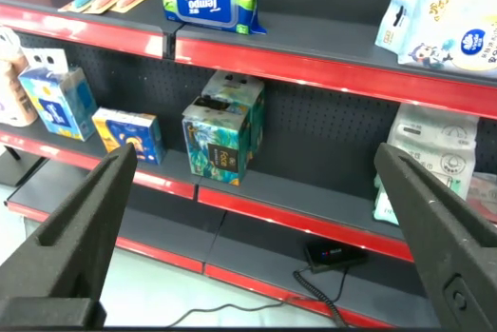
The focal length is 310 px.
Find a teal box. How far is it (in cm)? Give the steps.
Pixel: (58, 92)
Edge pixels: (48, 69), (83, 140)
Size in pixels = √((83 - 48)² + (140 - 69)²) = 79 px
Physical size ≈ 19.4 cm
Depth = focal length · physical size / size in pixels = 310 · 19.4 / 79 = 76.1 cm
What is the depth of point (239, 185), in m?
0.777
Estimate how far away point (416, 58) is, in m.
0.428
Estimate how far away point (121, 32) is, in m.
0.530
